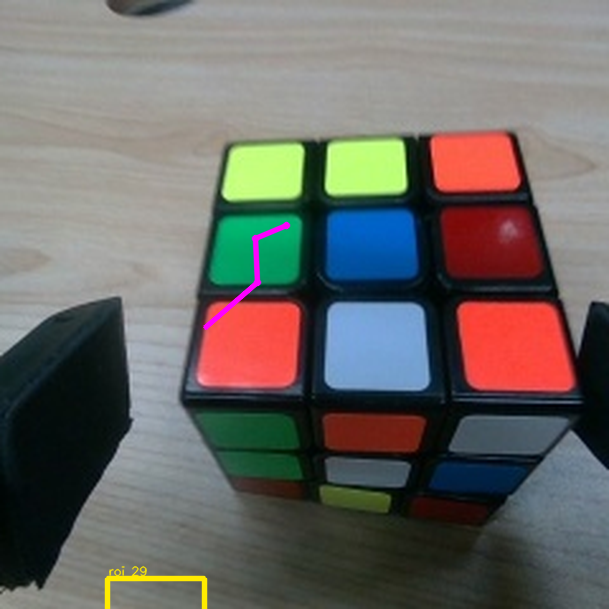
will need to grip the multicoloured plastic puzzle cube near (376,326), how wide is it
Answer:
Around 5.3 cm.
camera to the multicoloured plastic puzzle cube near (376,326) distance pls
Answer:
Around 7.5 cm.
